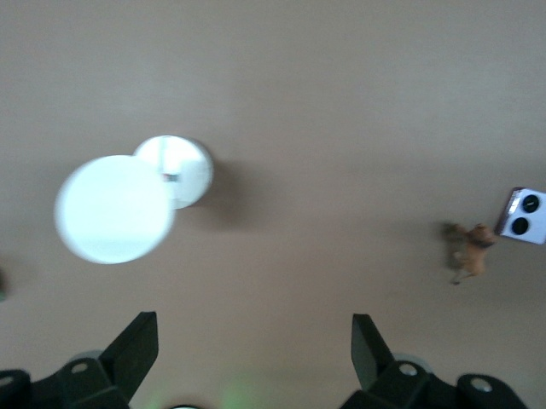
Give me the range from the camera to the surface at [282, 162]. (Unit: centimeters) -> 54.7 cm from the camera.
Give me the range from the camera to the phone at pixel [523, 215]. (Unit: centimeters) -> 54.5 cm from the camera.
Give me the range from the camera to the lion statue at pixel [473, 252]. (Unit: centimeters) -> 52.8 cm from the camera.
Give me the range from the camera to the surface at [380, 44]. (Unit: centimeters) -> 50.1 cm from the camera.
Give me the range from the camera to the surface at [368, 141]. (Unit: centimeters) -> 53.7 cm from the camera.
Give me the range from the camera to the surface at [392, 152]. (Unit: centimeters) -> 54.0 cm from the camera.
